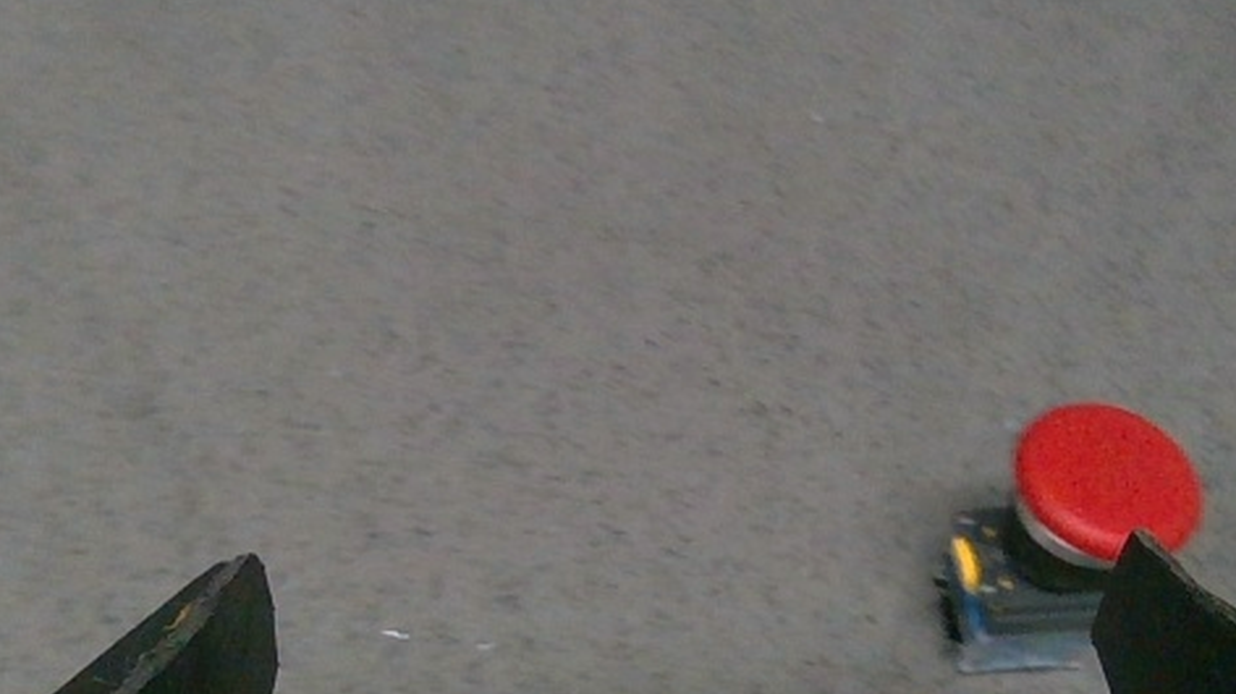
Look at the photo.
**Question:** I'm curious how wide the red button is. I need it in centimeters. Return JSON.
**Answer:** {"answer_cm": 3.8}

